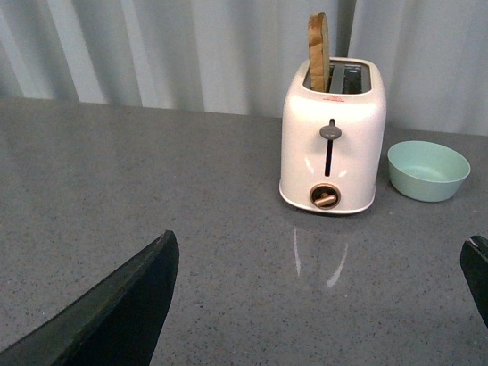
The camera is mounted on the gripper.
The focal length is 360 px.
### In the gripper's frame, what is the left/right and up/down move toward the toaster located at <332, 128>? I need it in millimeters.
The gripper should go 43 mm to the right and 85 mm down.

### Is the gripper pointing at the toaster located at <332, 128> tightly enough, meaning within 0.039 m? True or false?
False

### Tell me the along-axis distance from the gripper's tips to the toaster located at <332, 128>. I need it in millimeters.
It's 284 mm.

